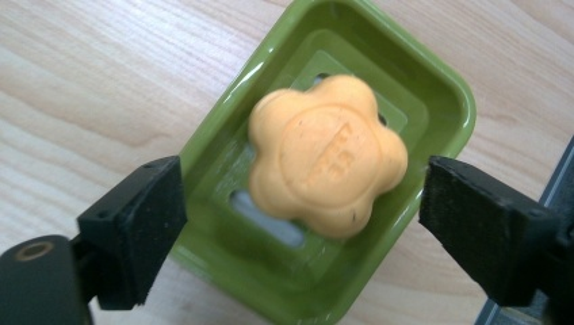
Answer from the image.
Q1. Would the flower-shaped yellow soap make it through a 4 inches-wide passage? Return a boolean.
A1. true

